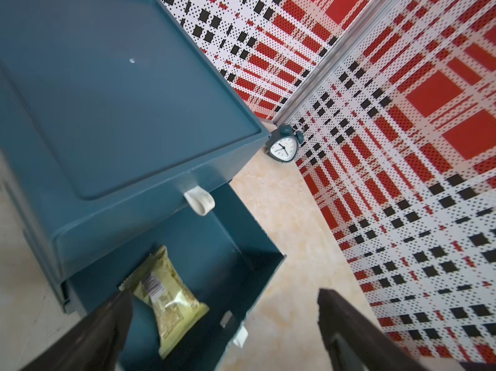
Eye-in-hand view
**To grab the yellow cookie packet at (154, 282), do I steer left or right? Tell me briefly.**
Left for the yellow cookie packet at (154, 282).

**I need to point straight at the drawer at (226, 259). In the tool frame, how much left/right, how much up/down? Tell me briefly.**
Shift 0.6cm to the right and 12.5cm down.

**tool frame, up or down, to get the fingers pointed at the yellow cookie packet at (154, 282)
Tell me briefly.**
It's down.

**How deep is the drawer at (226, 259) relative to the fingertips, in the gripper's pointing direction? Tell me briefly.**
14.6cm ahead.

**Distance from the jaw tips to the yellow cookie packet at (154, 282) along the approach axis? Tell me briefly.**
The yellow cookie packet at (154, 282) is 7.6cm ahead.

